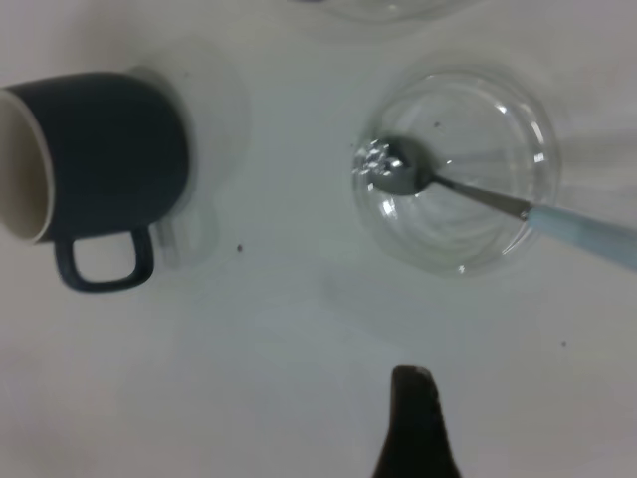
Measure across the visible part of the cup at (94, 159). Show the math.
Physical size ≈ 12.2 cm
Edges: (94, 73), (94, 292)
Apparent size = 292 - 73 = 219 px
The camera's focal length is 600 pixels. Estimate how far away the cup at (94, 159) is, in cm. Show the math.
Depth = focal length × physical size / apparent size = 600 × 12.2 / 219 = 33.4 cm
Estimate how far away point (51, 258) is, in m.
0.480
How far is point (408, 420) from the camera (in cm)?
10.1
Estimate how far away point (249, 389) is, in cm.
37.5
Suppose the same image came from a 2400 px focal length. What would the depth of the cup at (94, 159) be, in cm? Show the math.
Depth = focal length × physical size / apparent size = 2400 × 12.2 / 219 = 133.7 cm
